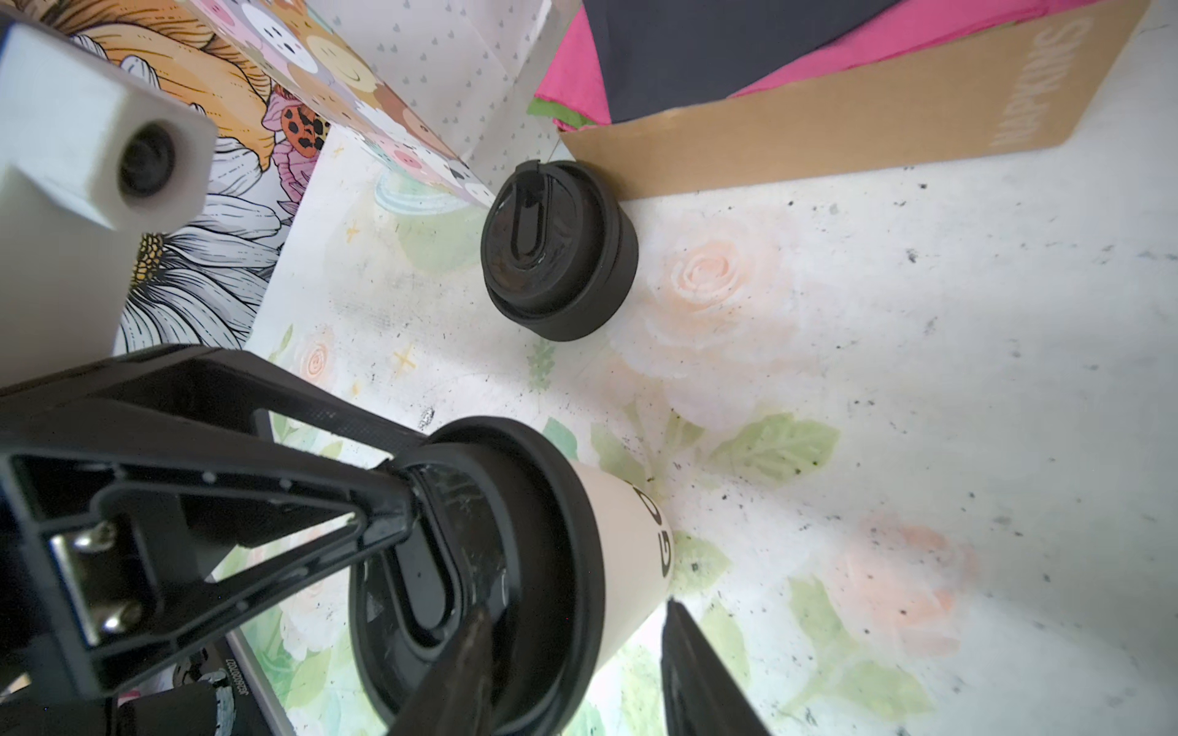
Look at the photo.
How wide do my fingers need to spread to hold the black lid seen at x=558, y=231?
8.9 cm
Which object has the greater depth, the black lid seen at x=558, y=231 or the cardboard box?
the black lid
